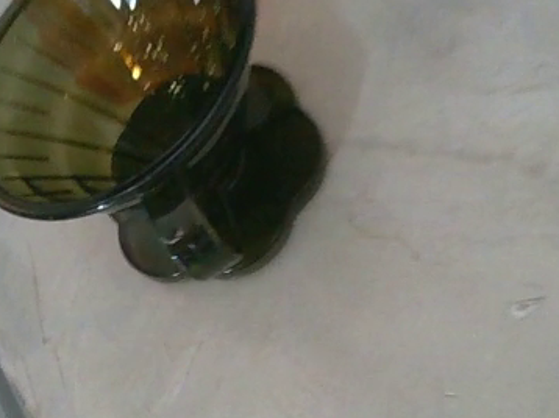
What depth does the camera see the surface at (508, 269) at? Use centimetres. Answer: 19.8 centimetres
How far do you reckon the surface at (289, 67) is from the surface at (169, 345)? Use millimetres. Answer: 127 millimetres
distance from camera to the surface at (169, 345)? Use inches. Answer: 9.2 inches
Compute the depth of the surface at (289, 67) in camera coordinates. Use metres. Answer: 0.268 metres
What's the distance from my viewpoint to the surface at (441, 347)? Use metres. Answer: 0.195 metres
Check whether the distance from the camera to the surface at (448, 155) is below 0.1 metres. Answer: nope
